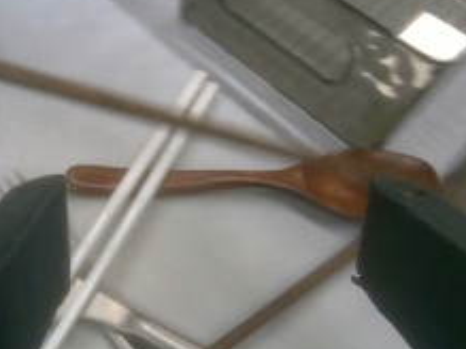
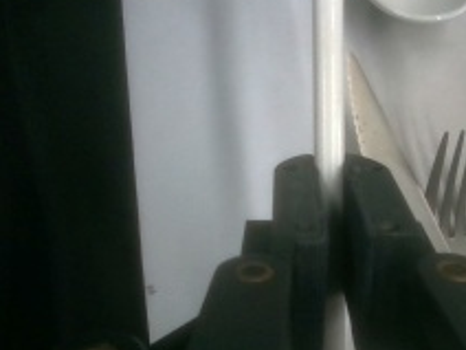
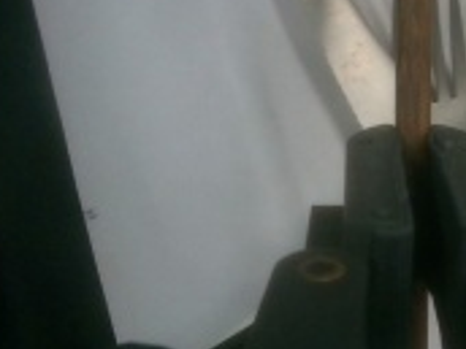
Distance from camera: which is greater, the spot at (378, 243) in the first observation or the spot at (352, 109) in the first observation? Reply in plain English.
Looking at the spot at (378, 243) in the first observation and the spot at (352, 109) in the first observation, the one further back is the spot at (352, 109) in the first observation.
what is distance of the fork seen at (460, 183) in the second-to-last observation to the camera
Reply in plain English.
The range from the camera to the fork seen at (460, 183) in the second-to-last observation is 16.7 centimeters.
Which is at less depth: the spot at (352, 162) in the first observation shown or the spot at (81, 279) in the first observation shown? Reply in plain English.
The spot at (352, 162) in the first observation shown and the spot at (81, 279) in the first observation shown differ in depth, and the closer of them is the spot at (81, 279) in the first observation shown.
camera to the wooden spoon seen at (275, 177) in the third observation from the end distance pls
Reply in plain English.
The wooden spoon seen at (275, 177) in the third observation from the end lies at roughly 23.5 centimeters from the camera.
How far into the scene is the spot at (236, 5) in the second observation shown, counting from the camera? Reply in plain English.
The estimated depth of the spot at (236, 5) in the second observation shown from the camera is 17.6 centimeters.
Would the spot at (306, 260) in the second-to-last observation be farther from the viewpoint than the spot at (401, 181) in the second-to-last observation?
no
